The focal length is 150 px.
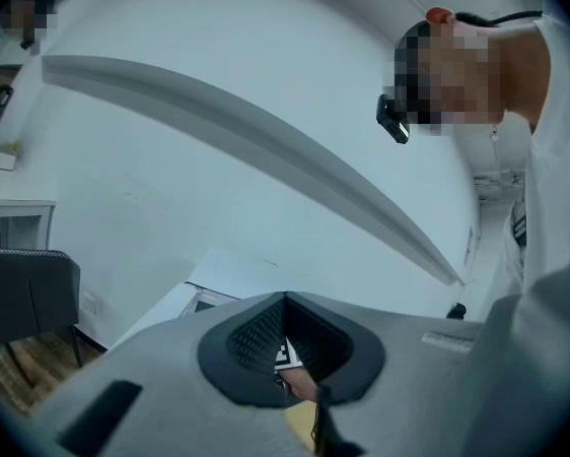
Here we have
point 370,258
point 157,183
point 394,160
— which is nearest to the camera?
point 157,183

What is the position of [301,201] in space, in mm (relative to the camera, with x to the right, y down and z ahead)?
(78, -125, 701)

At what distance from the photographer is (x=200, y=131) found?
1.739ft

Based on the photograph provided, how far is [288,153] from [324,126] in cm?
20.3

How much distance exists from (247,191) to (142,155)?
1.638ft

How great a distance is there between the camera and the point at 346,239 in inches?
31.55

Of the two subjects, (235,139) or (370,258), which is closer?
(235,139)

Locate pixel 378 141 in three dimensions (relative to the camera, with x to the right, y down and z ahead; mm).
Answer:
(455, -411, 608)

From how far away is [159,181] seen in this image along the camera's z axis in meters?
0.502

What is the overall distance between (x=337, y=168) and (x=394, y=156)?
341 mm

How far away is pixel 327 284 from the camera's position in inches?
31.25

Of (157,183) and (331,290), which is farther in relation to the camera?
(331,290)

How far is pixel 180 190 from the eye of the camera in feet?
1.753

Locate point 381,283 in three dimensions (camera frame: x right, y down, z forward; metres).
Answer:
(0.674, 0.391, 0.947)

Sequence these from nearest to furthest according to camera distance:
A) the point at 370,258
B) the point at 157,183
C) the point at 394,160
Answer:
1. the point at 157,183
2. the point at 394,160
3. the point at 370,258

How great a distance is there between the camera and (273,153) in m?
0.637

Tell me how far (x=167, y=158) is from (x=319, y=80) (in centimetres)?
73.3

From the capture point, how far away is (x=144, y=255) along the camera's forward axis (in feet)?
1.649

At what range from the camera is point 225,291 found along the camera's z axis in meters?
0.274

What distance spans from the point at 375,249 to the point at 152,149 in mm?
1289

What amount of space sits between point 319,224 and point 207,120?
0.714 meters

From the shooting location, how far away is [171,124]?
48.5 centimetres
